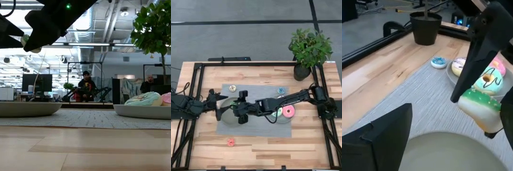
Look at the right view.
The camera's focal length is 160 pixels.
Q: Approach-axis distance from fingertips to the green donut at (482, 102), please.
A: 0.7 centimeters
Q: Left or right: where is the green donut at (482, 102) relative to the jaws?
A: right
